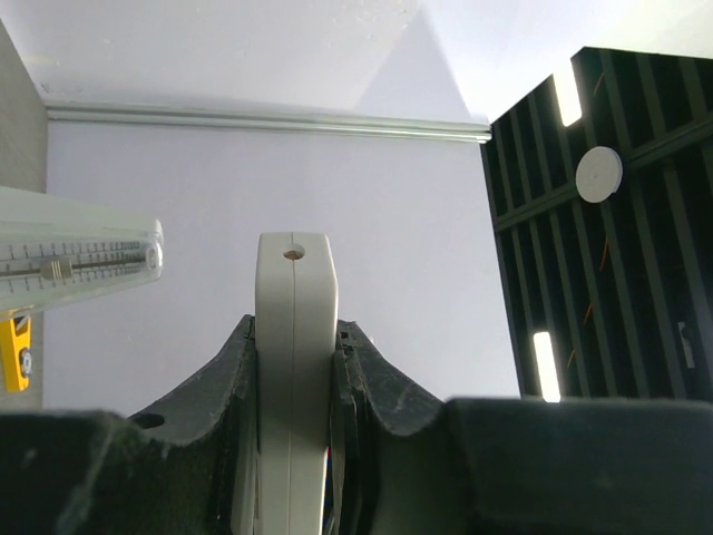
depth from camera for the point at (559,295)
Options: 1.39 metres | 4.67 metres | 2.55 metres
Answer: 2.55 metres
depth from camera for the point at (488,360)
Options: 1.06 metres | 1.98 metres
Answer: 1.06 metres
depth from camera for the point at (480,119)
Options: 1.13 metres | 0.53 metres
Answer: 1.13 metres
